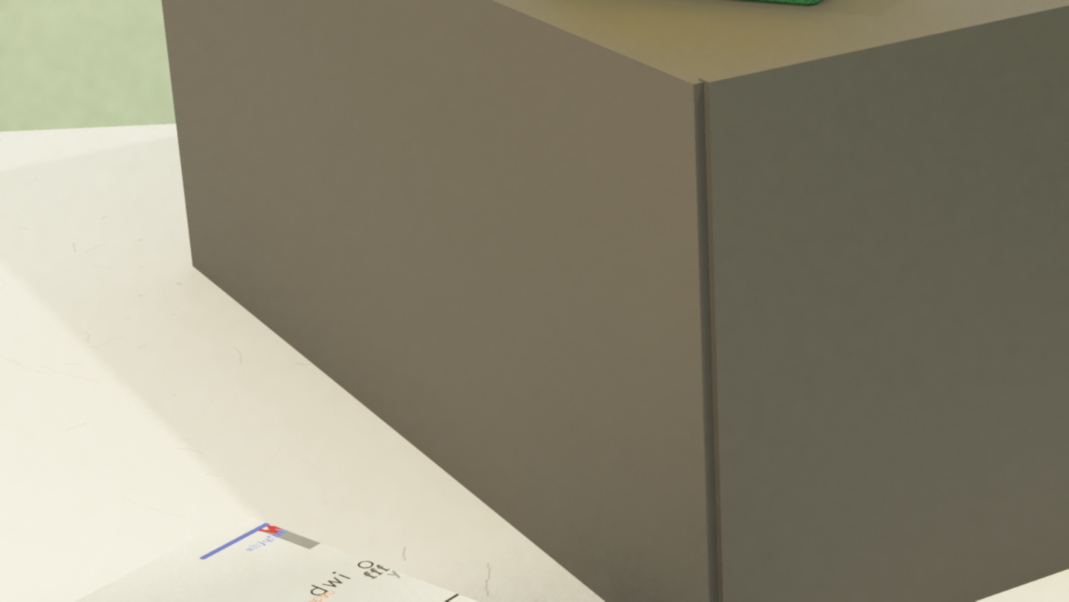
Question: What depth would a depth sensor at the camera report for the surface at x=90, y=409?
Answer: 946 mm.

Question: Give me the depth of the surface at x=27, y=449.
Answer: 913 mm.

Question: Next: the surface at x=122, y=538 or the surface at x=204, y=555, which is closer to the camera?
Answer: The surface at x=204, y=555.

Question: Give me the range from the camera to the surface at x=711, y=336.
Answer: 677 mm.

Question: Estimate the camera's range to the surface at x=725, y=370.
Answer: 681 mm.

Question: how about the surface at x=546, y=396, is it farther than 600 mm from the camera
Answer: Yes.

